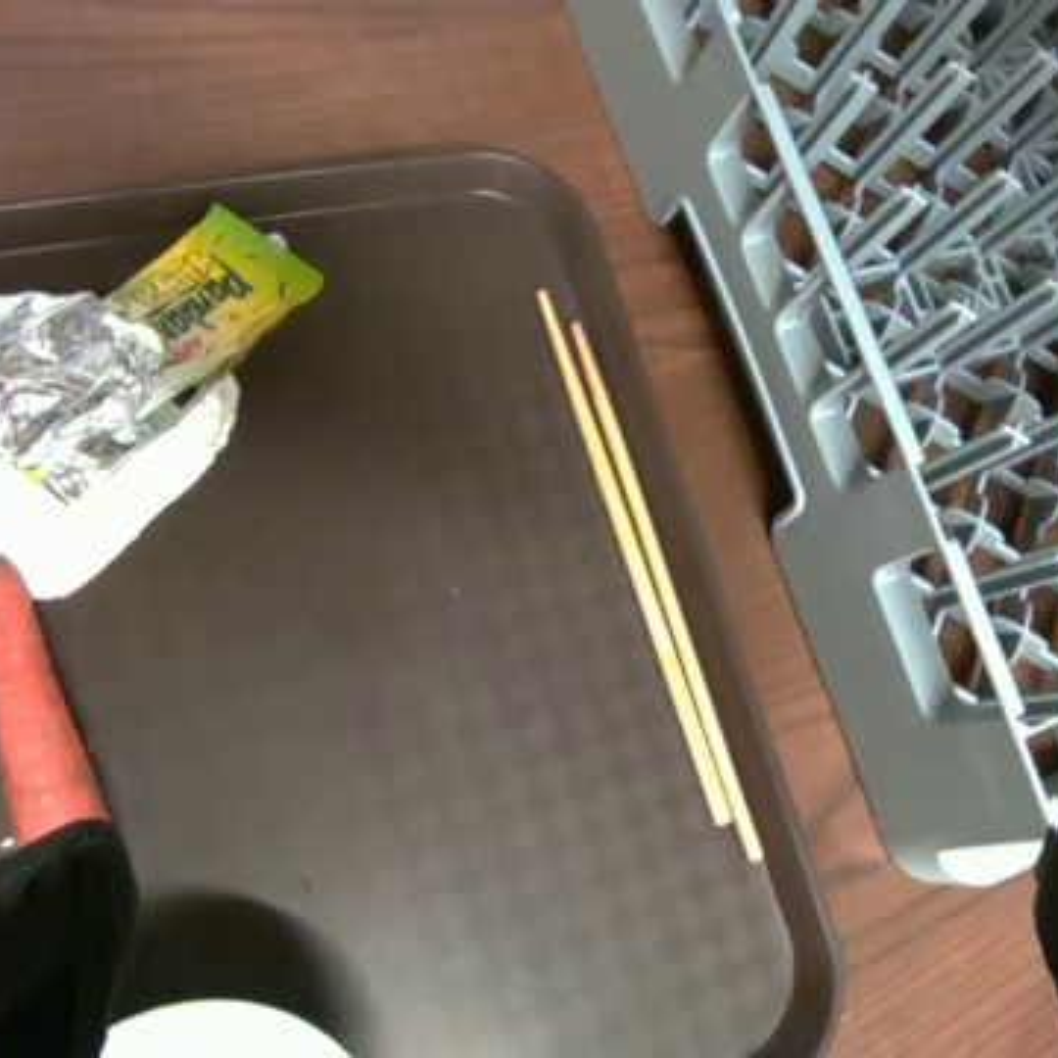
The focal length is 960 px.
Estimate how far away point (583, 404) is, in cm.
41.7
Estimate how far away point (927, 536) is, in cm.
34.5
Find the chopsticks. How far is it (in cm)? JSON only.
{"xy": [642, 559], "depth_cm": 40.9}
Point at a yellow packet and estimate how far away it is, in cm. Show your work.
Location: (216, 283)
Edge pixels: (163, 337), (279, 238)
Apparent span = sqrt((279 - 163)^2 + (337 - 238)^2) = 153 px
True span: about 5.9 cm
Distance = focal length * true span / apparent span = 960 * 5.9 / 153 = 37.0 cm
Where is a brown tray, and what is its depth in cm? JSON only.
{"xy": [380, 677], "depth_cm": 36.8}
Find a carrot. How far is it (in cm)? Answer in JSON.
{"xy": [33, 739], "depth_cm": 30.9}
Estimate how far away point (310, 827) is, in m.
0.35
